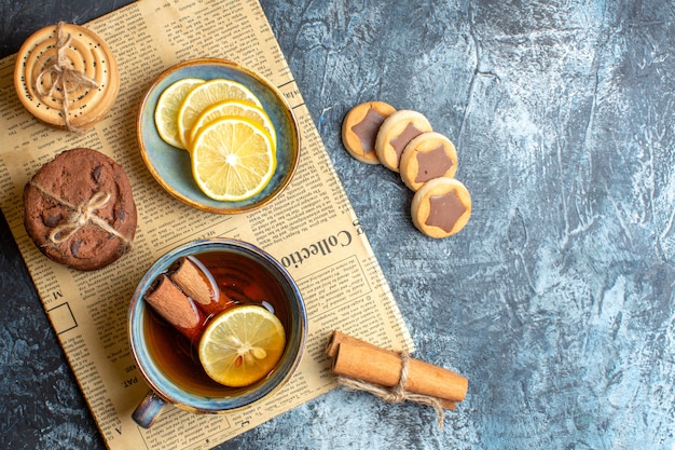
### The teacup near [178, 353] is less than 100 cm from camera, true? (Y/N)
Y

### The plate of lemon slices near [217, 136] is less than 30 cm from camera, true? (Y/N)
N

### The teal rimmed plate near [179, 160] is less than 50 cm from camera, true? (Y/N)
N

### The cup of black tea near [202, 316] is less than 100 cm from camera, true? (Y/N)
Y

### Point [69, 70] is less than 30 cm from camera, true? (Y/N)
N

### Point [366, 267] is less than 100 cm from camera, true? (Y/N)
Y

